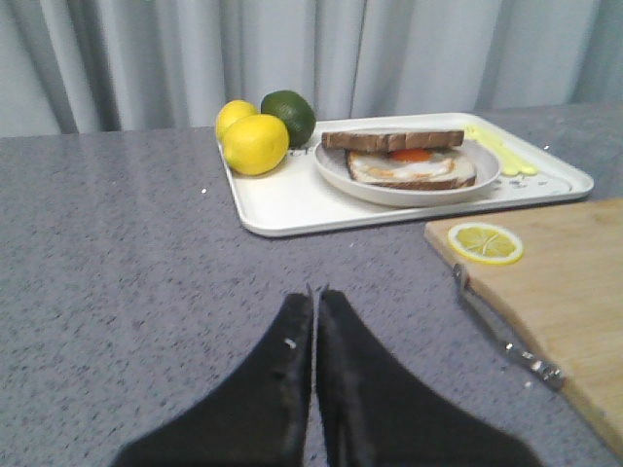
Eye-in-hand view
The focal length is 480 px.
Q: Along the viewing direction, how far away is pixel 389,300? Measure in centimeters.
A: I'd estimate 35.4cm.
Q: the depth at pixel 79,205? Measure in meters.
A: Approximately 0.470m.
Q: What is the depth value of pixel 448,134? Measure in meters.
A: Estimated at 0.512m.
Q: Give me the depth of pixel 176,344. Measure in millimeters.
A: Looks like 312mm.
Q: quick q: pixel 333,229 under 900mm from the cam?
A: Yes.
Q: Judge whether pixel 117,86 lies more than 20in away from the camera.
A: Yes.
